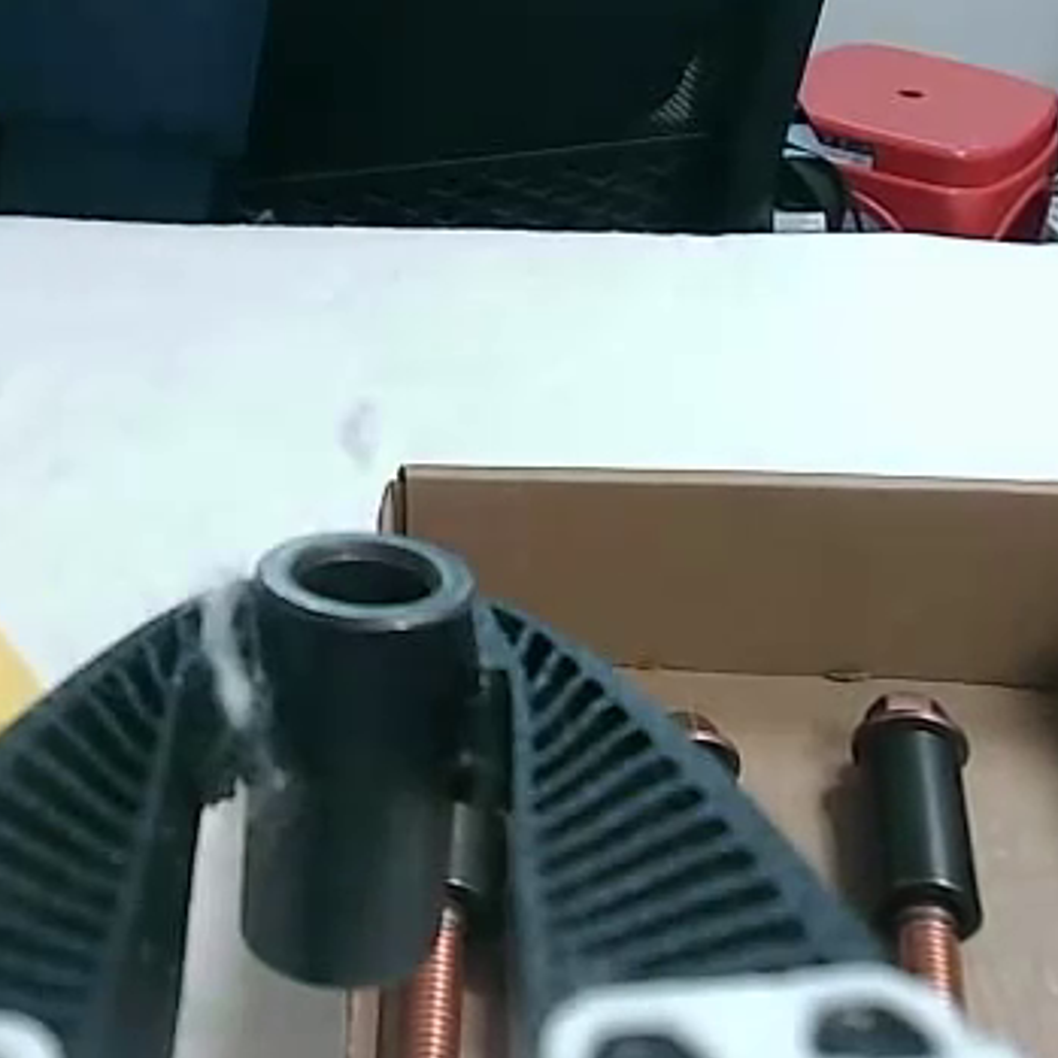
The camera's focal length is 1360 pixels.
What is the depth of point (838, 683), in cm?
27.1
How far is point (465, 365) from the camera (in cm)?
36.5
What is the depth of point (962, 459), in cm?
33.2
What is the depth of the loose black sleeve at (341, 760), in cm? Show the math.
Real size ~ 1.9 cm
Edges: (253, 760), (468, 760)
Apparent size = 468 - 253 = 215 px
Depth = focal length * real size / apparent size = 1360 * 1.9 / 215 = 12.0 cm
